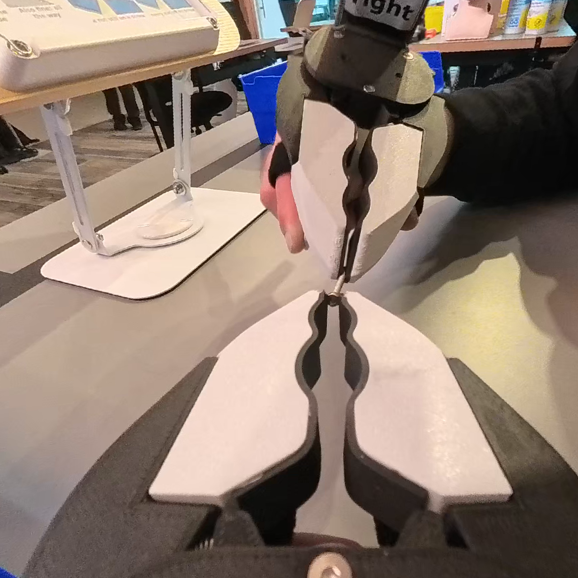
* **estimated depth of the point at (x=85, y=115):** 201.1 inches
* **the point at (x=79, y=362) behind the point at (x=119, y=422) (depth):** 2.1 inches
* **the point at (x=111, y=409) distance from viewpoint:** 9.7 inches
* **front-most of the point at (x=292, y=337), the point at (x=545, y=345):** the point at (x=292, y=337)
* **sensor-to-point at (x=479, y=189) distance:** 13.4 inches
